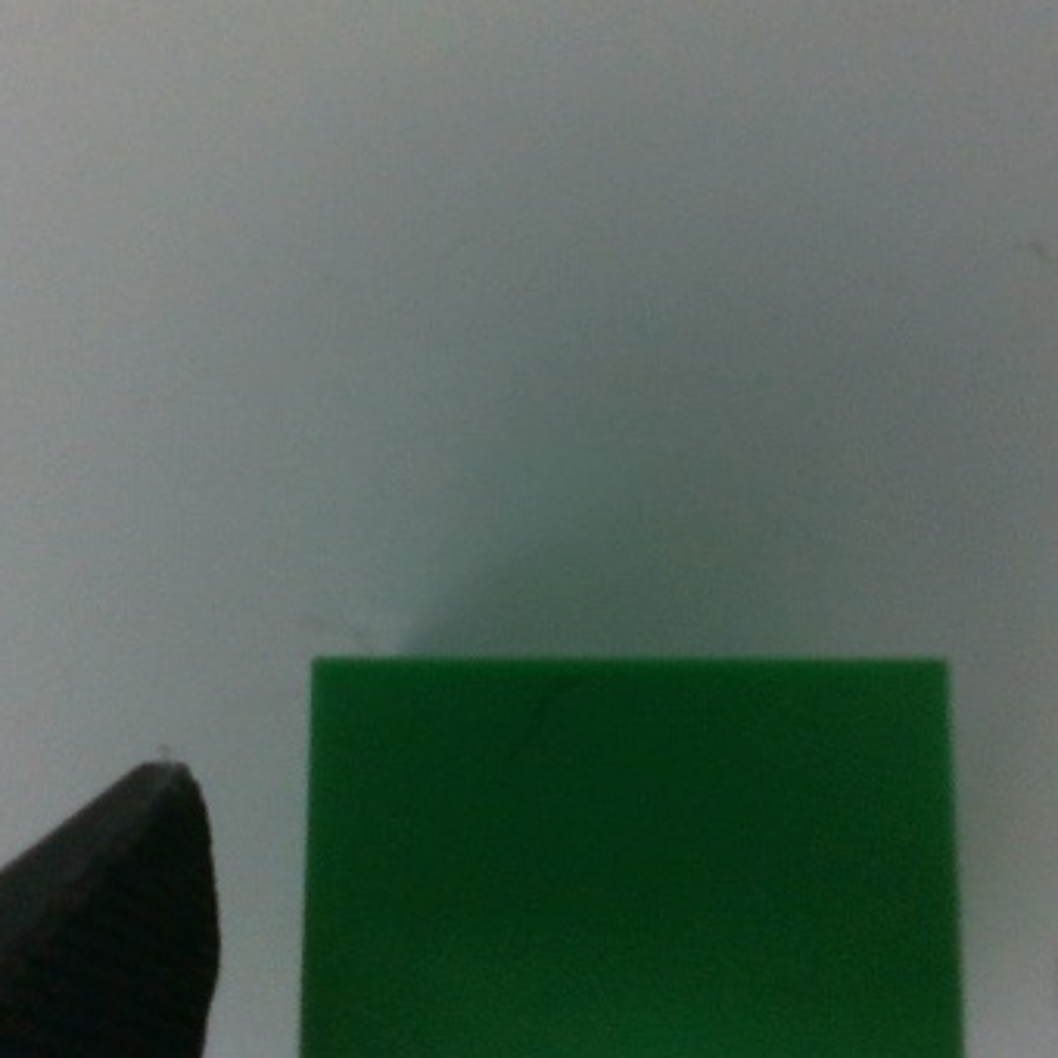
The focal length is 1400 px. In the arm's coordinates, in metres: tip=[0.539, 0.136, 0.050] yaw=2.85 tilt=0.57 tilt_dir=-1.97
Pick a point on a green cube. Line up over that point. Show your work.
Green cube: pixel (630, 860)
Spot straight below the gripper: (629, 894)
Error right in the image ≈ -0.001 m
Error up in the image ≈ 0.003 m
Image right, in the arm's axes = (cos(yaw), sin(yaw)) = (cos(2.85), sin(2.85)) = (-0.958, 0.287)
Image up, in the arm's axes = (-sin(yaw), cos(yaw)) = (-0.287, -0.958)
Move = error right · image right + error up · image up = -0.001 · (-0.958, 0.287) + 0.003 · (-0.287, -0.958) = (0.000, -0.003) m
Goal = tip + move = (0.539, 0.136) + (0.000, -0.003) = (0.539, 0.133) m
Length of the move = √(0.000² + (-0.003)²) = 0.003 m
Lined up to begin with (within 0.02 m)? 0.003 < 0.02, so yes
